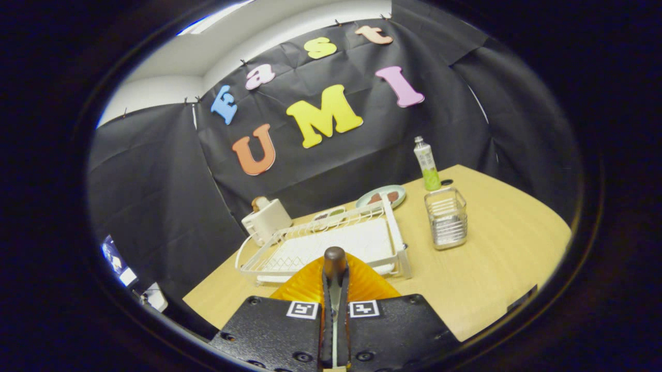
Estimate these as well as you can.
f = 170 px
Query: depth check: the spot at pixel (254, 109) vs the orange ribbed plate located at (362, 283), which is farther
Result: the spot at pixel (254, 109)
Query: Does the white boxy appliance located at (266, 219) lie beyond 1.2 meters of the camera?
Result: no
